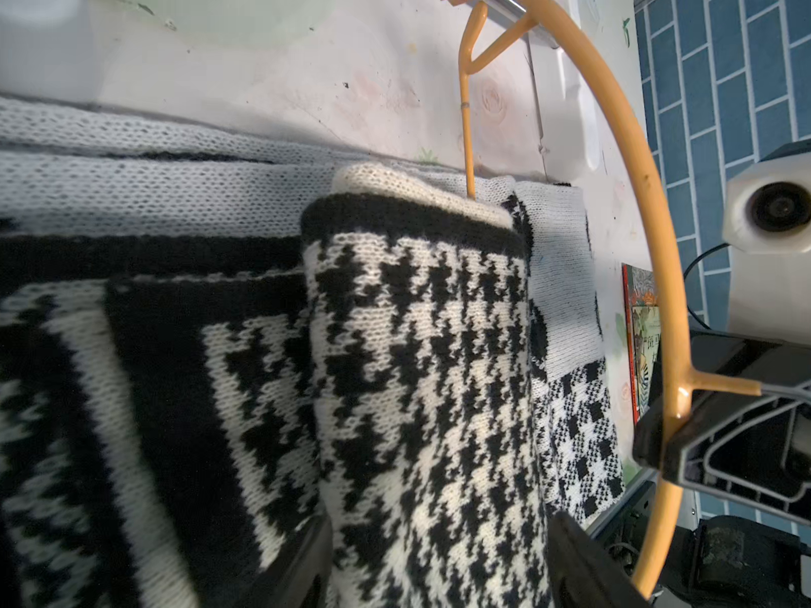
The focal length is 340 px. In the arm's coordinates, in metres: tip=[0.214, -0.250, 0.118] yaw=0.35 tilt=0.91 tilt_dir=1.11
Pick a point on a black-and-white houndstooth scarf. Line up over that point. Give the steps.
Black-and-white houndstooth scarf: at (232, 362)
Where the gripper would land: (408, 491)
Gap right in the picture ≈ -0.038 m
Gap up in the picture ≈ 0.037 m
Picture right, in the arm's axes = (cos(yaw), sin(yaw)) = (cos(0.35), sin(0.35)) = (0.939, 0.343)
Picture up, in the arm's axes = (-sin(yaw), cos(yaw)) = (-0.343, 0.939)
Move = gap right × picture right + gap up × picture up = -0.038 × (0.939, 0.343) + 0.037 × (-0.343, 0.939) = (-0.048, 0.022) m
Goal = tip + move = (0.214, -0.250) + (-0.048, 0.022) = (0.166, -0.228) m
Length of the move = √((-0.048)² + 0.022²) = 0.053 m
Already lined up (within 0.02 m)? 0.053 ≥ 0.02, so no
